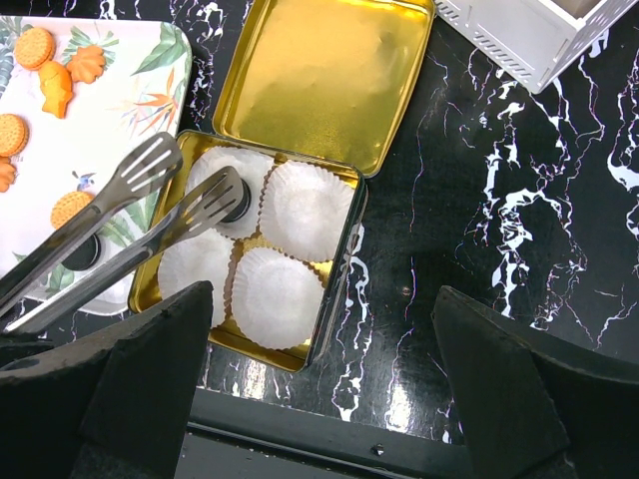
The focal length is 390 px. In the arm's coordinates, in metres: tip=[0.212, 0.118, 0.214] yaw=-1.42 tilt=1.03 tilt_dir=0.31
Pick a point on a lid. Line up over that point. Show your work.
Lid: pixel (320, 82)
Going straight down, the gripper lands at: (379, 296)
Gap right in the picture ≈ -0.048 m
Gap up in the picture ≈ 0.202 m
Picture right, in the arm's axes = (cos(yaw), sin(yaw)) = (cos(-1.42), sin(-1.42)) = (0.150, -0.989)
Picture up, in the arm's axes = (-sin(yaw), cos(yaw)) = (0.989, 0.150)
Move = gap right * picture right + gap up * picture up = -0.048 * (0.150, -0.989) + 0.202 * (0.989, 0.150) = (0.193, 0.078) m
New position = tip + move = (0.212, 0.118) + (0.193, 0.078) = (0.405, 0.196) m
Length of the move = sqrt(0.193^2 + 0.078^2) = 0.208 m
Lined up before the move (within 0.02 m)? 0.208 >= 0.02, so no
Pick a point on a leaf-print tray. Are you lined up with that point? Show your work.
Leaf-print tray: pixel (72, 154)
Going straight down, the gripper lands at: (379, 296)
Gap right in the picture ≈ -0.326 m
Gap up in the picture ≈ 0.156 m
Picture right, in the arm's axes = (cos(yaw), sin(yaw)) = (cos(-1.42), sin(-1.42)) = (0.150, -0.989)
Picture up, in the arm's axes = (-sin(yaw), cos(yaw)) = (0.989, 0.150)
Move = gap right * picture right + gap up * picture up = -0.326 * (0.150, -0.989) + 0.156 * (0.989, 0.150) = (0.105, 0.346) m
New position = tip + move = (0.212, 0.118) + (0.105, 0.346) = (0.317, 0.464) m
Length of the move = sqrt(0.105^2 + 0.346^2) = 0.362 m
Lined up (within 0.02 m)? 0.362 >= 0.02, so no
